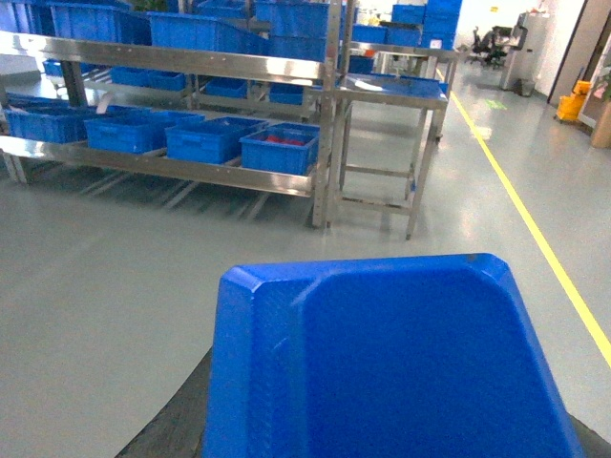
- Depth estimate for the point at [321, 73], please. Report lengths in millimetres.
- I'd estimate 1765mm.
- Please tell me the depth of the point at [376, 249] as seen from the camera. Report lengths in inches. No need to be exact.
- Roughly 82in from the viewpoint.
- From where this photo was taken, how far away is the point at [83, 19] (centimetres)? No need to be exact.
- The camera is 178cm from the point at [83, 19].
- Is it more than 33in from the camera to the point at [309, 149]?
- Yes.
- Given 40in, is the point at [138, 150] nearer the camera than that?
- No.
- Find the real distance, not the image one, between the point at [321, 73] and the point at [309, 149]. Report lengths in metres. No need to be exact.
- Roughly 0.39m.
